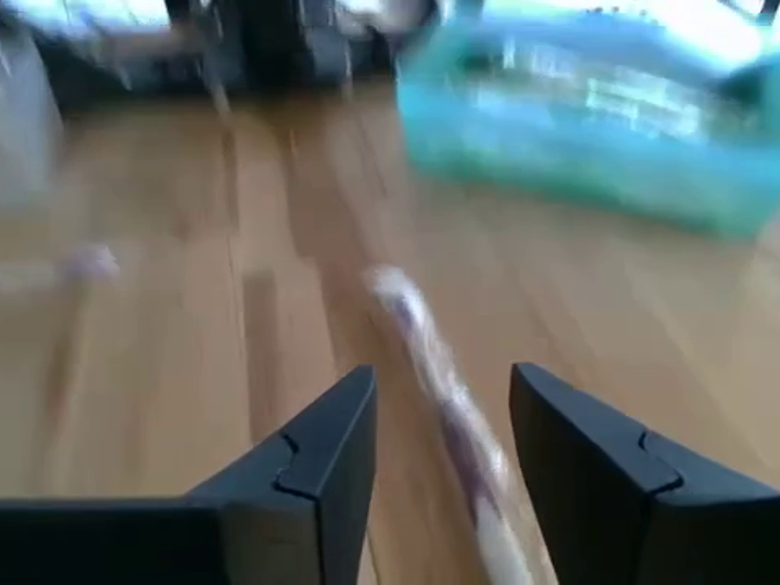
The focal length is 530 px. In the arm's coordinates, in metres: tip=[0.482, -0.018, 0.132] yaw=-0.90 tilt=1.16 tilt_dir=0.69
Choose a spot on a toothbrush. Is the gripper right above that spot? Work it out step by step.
Toothbrush: at (431, 382)
Where the gripper would land: below the image
Error right in the image ≈ -0.003 m
Error up in the image ≈ 0.092 m
Image right, in the arm's axes = (cos(yaw), sin(yaw)) = (cos(-0.90), sin(-0.90)) = (0.622, -0.783)
Image up, in the arm's axes = (-sin(yaw), cos(yaw)) = (0.783, 0.622)
Move = error right · image right + error up · image up = -0.003 · (0.622, -0.783) + 0.092 · (0.783, 0.622) = (0.070, 0.060) m
New position = tip + move = (0.482, -0.018) + (0.070, 0.060) = (0.552, 0.042) m
Length of the move = √(0.070² + 0.060²) = 0.092 m
Lined up (within 0.02 m)? 0.092 ≥ 0.02, so no
